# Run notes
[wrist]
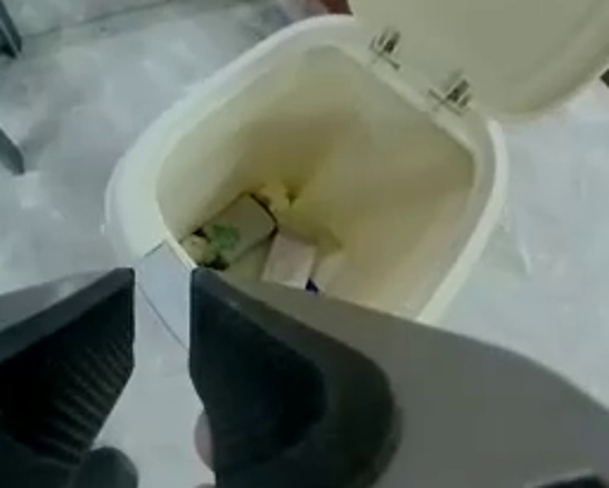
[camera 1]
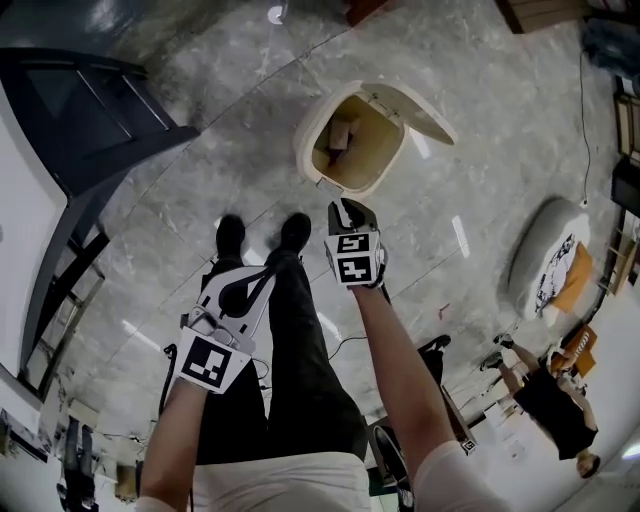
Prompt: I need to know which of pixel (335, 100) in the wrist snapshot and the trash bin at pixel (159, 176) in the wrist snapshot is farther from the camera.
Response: Pixel (335, 100) in the wrist snapshot is further away.

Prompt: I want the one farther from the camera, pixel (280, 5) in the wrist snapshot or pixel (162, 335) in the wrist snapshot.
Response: Looks like pixel (280, 5) in the wrist snapshot.

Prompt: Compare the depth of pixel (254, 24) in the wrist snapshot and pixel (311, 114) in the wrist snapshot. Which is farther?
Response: Looks like pixel (254, 24) in the wrist snapshot.

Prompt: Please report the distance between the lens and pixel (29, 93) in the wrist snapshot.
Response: Somewhere near 56.8 cm.

